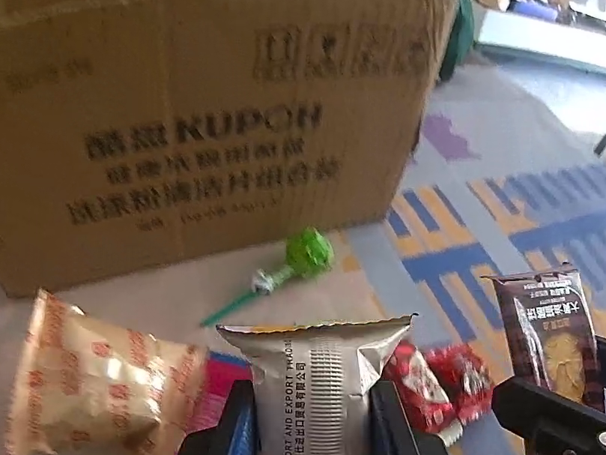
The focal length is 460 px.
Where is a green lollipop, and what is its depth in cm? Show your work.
Pixel: (307, 252)
Edges: (203, 320), (328, 242)
Size in pixels = sqrt((328 - 203)^2 + (320 - 242)^2) = 147 px
Actual size: about 7.5 cm
Depth = focal length * actual size / size in pixels = 460 * 7.5 / 147 = 23.5 cm
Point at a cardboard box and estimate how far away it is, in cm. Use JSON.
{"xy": [123, 104], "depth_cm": 15.7}
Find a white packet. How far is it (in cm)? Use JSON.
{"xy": [315, 375], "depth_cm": 10.5}
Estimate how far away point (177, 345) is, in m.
0.20
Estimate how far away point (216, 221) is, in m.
0.23
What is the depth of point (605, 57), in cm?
231.1
